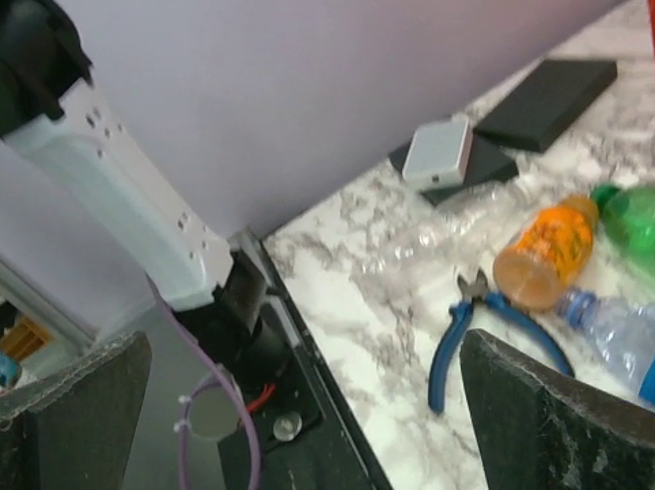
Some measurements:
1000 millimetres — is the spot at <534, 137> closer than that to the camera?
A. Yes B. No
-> A
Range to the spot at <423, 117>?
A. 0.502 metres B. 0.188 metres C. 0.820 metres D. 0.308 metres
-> C
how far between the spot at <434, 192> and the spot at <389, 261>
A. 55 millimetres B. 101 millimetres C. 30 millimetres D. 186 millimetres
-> B
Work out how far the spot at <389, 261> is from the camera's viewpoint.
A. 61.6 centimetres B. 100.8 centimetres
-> A
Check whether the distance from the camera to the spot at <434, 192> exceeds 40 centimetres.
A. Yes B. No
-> A
